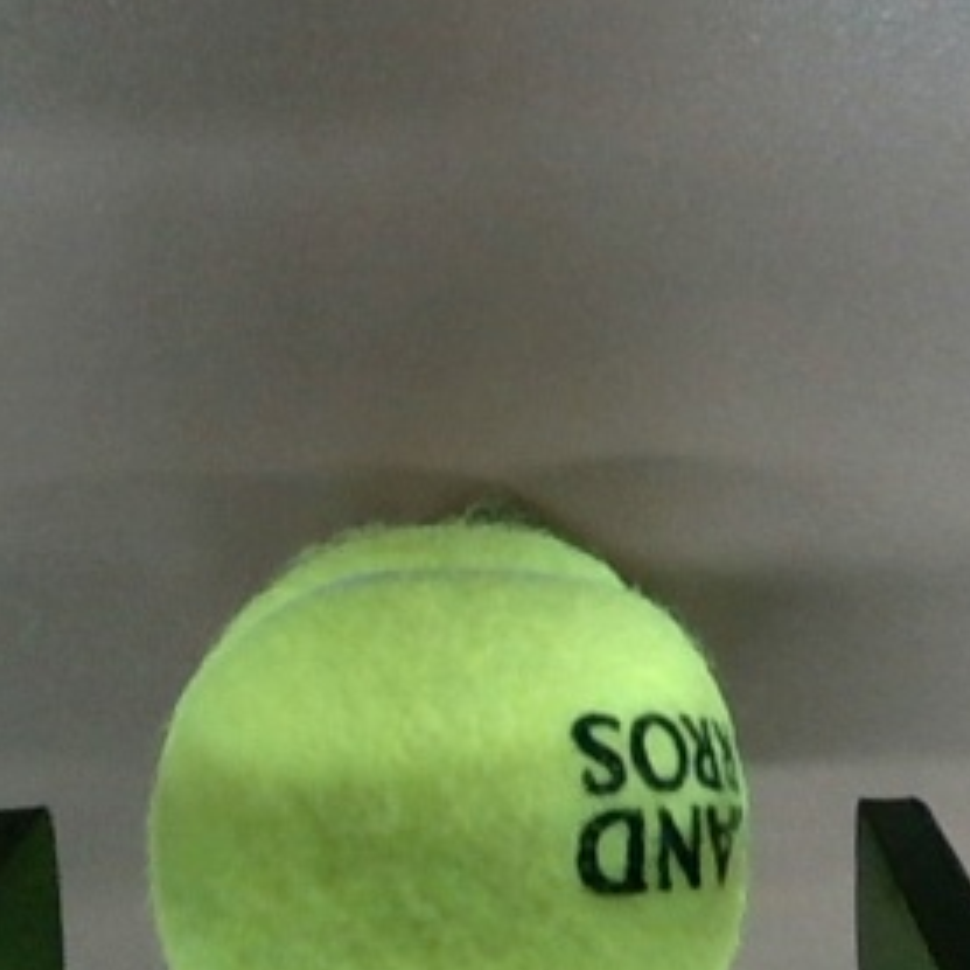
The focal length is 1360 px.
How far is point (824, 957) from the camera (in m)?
0.191
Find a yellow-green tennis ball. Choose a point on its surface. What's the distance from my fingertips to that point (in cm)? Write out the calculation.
Where the fingertips would meet: at (458, 828), depth ≈ 16.4 cm
Yellow-green tennis ball: at (449, 838), depth ≈ 12.8 cm
Forward = object depth − fingertip depth = 12.8 − 16.4 = -3.6 cm
Right of the fingertips ≈ 0.2 cm
Down from the fingertips ≈ -1.2 cm
Distance = √(forward² + right² + down²) = √((-3.6)² + 0.2² + (-1.2)²) = 3.8 cm
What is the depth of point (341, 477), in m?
0.173
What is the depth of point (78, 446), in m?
0.170
